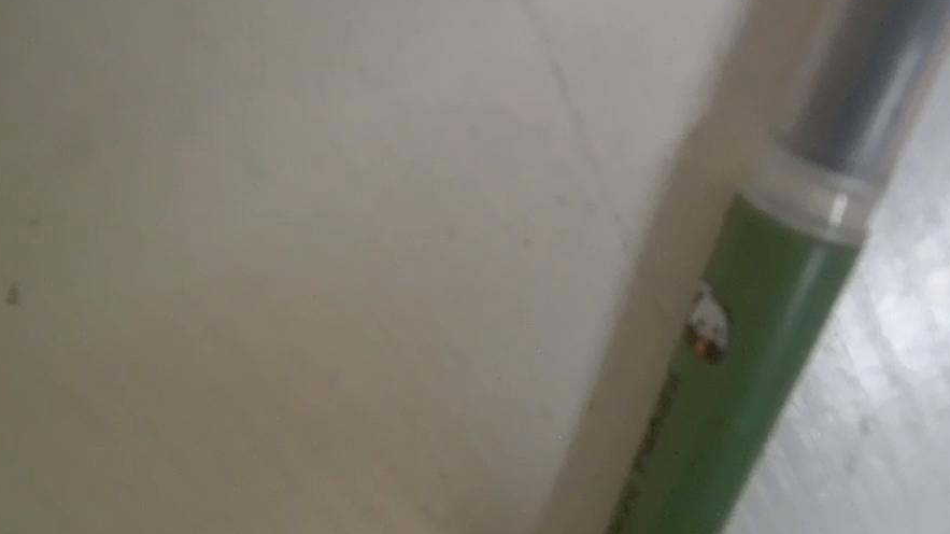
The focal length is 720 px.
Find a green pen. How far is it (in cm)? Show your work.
Location: (791, 237)
Endpoints: (726, 216), (849, 272)
Size in the image = sqrt((849 - 726)**2 + (272 - 216)**2) = 135 px
Real size ~ 1.2 cm
Depth = focal length * real size / size in the image = 720 * 1.2 / 135 = 6.4 cm
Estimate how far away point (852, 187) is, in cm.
6.3
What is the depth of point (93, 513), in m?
0.085
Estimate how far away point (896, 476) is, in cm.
8.0
